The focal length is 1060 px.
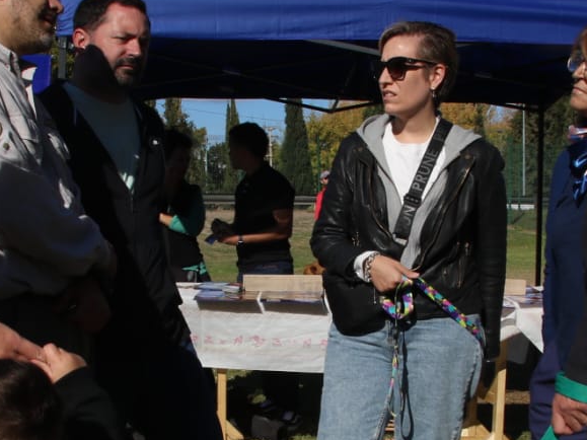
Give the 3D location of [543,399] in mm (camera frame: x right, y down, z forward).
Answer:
(838, 602, 3517)

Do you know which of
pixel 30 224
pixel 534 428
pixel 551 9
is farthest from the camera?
pixel 551 9

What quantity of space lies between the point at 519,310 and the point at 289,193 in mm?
2030

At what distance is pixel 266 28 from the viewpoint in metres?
6.86

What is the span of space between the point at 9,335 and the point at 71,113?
4.64 feet

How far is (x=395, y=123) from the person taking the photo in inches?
142

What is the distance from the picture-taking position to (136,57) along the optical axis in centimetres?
329

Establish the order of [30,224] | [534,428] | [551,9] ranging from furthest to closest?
[551,9] → [534,428] → [30,224]

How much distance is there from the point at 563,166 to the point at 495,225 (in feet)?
0.99

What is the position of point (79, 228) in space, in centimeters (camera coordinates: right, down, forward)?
(-49, 2, 244)

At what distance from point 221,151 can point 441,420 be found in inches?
1971

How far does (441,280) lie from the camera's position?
11.2 feet

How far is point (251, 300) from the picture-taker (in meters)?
6.36

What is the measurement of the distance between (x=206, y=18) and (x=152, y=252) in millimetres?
3935

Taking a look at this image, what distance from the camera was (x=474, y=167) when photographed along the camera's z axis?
136 inches

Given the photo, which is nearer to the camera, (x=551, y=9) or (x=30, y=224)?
(x=30, y=224)

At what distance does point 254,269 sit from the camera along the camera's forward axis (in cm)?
796

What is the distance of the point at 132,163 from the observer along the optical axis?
10.4 feet

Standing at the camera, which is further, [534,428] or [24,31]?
[534,428]

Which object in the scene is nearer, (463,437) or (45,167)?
(45,167)

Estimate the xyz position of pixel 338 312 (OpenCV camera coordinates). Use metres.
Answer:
(0.15, 0.31, 3.50)

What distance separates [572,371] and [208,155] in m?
51.5

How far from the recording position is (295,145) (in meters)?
44.7
